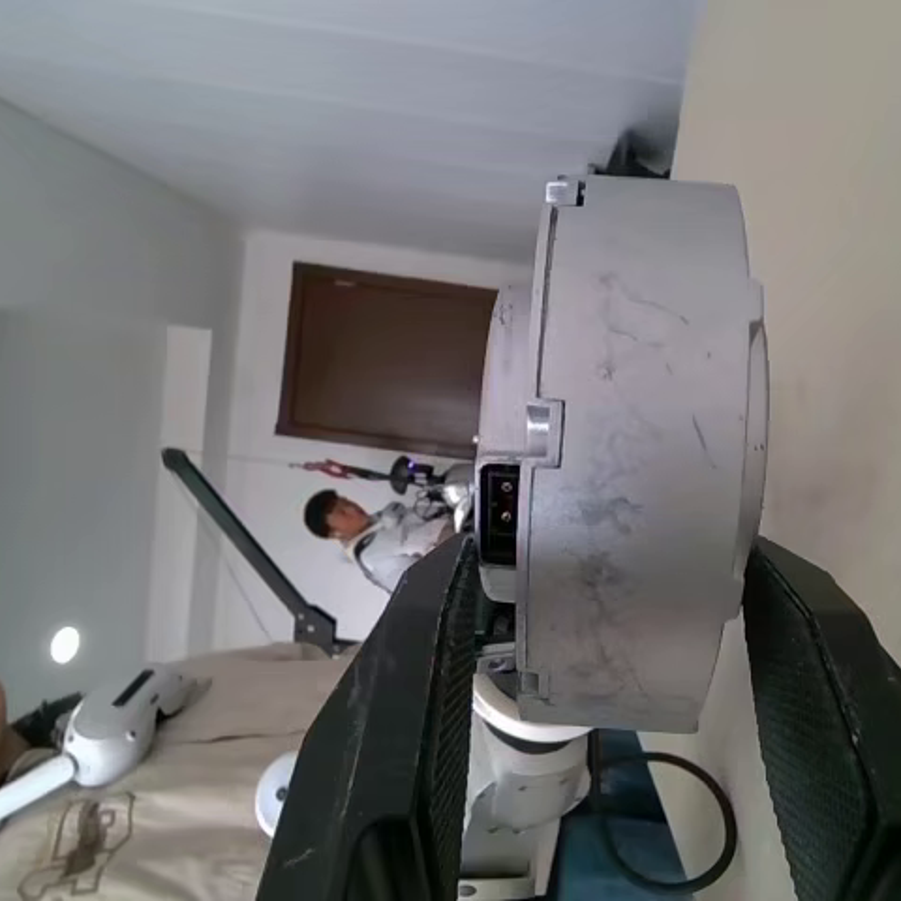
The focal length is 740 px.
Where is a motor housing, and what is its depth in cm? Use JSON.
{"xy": [631, 528], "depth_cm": 8.4}
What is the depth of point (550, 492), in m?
0.084
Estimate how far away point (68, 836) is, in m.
0.618
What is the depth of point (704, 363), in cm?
8.4
